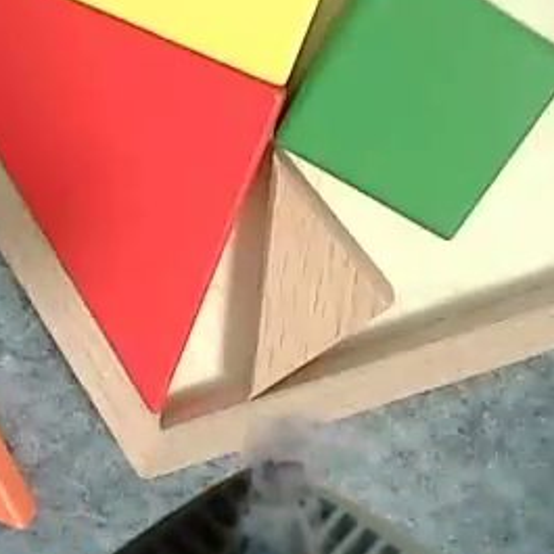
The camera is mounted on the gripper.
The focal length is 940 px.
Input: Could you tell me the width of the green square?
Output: Roughly 3.5 centimetres
